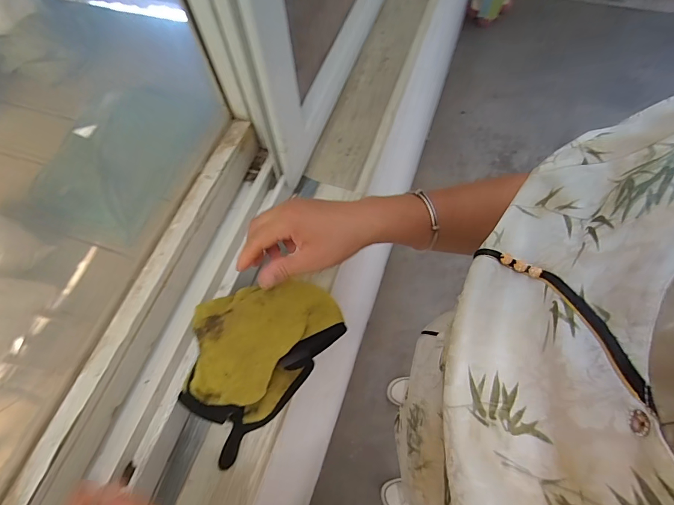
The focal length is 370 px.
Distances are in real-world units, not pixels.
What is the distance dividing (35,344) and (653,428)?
278.1cm

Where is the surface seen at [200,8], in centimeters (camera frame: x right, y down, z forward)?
(-12.5, -22.4, 34.3)

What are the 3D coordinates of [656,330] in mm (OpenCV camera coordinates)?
(160, 39, 186)

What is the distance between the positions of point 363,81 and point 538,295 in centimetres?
47.8

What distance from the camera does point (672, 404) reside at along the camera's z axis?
0.166 metres

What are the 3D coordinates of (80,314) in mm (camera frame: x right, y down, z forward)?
(-1611, 387, 2339)

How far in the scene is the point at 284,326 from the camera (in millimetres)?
388

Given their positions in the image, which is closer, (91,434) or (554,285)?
(554,285)

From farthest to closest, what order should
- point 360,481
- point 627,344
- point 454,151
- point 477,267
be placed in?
point 454,151 → point 360,481 → point 477,267 → point 627,344

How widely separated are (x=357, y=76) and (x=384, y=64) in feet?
0.216

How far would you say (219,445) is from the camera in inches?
15.71

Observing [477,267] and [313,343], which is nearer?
[477,267]

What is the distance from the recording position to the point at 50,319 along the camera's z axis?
2158 mm

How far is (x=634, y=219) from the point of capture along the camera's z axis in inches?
8.61

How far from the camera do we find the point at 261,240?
350mm

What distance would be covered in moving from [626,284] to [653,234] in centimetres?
3.2

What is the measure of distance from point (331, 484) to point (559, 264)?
3.965 ft

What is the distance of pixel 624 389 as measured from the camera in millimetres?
184

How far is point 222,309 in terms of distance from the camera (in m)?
0.381

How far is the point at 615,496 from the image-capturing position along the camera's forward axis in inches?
6.87

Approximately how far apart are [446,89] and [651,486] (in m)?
1.757

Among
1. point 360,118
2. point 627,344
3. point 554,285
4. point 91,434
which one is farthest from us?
point 360,118

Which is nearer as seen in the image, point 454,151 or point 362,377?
point 362,377
